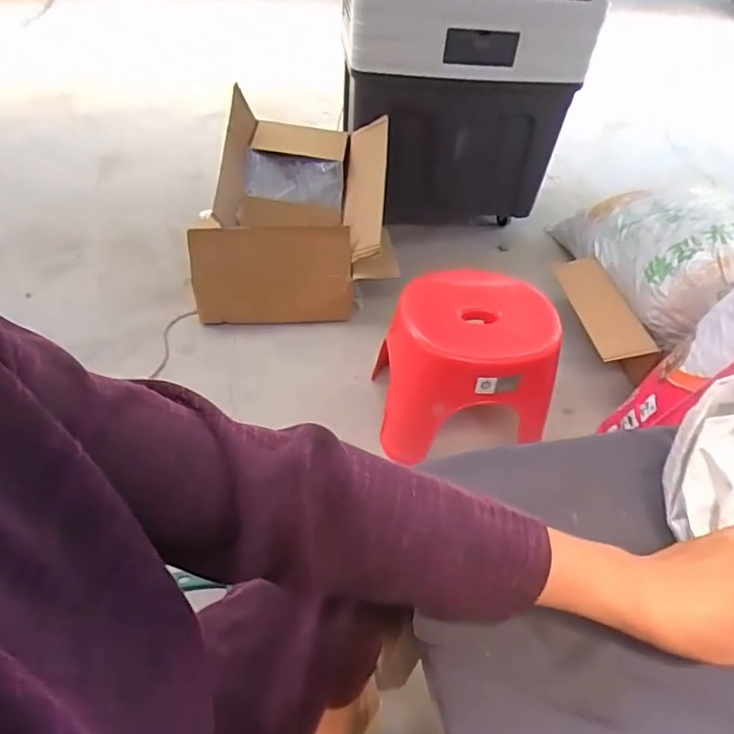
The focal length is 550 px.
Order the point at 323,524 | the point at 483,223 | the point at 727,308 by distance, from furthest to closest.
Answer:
the point at 483,223 > the point at 727,308 > the point at 323,524

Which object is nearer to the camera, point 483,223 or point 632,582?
point 632,582

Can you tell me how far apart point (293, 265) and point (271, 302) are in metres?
0.11

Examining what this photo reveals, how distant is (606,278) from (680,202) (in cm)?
24.0

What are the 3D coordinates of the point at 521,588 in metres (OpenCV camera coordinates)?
(0.096, 0.137, 0.342)

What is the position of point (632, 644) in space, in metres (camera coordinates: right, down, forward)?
(0.187, 0.196, 0.389)

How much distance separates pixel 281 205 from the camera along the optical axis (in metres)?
1.28

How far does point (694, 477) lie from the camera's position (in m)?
0.42

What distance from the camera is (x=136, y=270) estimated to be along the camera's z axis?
1.65m

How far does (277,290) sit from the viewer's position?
1346mm

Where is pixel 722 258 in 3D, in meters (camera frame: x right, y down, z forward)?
(0.701, -0.213, 1.089)

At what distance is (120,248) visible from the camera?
171.3cm

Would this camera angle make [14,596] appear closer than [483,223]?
Yes

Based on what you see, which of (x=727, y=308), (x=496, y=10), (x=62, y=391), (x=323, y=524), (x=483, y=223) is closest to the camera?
(x=62, y=391)

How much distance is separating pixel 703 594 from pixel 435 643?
0.18m

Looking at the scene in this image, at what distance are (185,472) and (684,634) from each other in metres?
0.31

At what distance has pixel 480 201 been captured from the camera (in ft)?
5.28

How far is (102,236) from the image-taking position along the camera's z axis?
177.1 cm

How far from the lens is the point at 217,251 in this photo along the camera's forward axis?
129.4 centimetres

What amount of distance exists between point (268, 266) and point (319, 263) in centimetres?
12.3

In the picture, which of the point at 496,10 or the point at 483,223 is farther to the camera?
the point at 483,223

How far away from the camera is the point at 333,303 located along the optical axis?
135.6cm

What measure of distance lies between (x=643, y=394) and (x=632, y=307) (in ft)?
1.09
